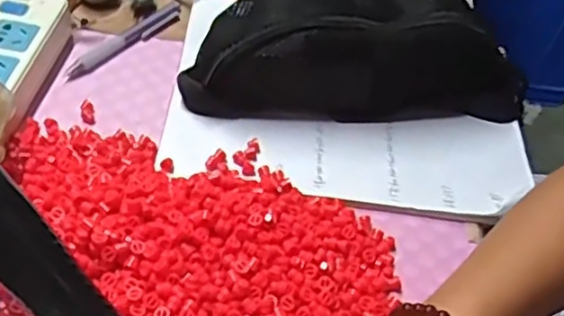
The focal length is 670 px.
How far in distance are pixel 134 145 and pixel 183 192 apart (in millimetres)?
86

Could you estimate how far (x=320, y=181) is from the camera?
52.4 cm

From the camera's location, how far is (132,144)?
0.530 metres

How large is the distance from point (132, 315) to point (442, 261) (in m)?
0.234

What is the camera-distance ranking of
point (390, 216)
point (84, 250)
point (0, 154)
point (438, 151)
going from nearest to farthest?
1. point (84, 250)
2. point (0, 154)
3. point (390, 216)
4. point (438, 151)

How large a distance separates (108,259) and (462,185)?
11.36 inches

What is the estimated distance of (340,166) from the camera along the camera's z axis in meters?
0.541

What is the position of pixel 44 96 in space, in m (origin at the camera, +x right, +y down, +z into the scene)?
(-0.203, -0.052, 0.575)

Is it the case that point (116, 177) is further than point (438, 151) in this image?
No

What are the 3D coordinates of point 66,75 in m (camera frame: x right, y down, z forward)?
(-0.187, -0.071, 0.586)

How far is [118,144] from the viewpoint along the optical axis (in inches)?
20.57

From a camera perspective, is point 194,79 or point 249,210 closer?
point 249,210

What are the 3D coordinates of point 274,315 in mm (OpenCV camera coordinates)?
(-4, 97, 409)

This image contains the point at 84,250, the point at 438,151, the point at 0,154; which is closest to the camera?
the point at 84,250

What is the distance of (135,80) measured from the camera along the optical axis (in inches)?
23.57

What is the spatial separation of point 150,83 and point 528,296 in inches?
14.51

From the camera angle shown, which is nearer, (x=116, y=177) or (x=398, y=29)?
(x=116, y=177)

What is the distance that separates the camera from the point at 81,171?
48.3cm

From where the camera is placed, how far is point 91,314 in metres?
0.342

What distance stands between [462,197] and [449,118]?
90 mm

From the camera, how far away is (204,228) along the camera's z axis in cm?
43.5

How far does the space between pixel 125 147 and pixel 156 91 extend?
0.080m

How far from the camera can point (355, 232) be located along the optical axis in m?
0.480
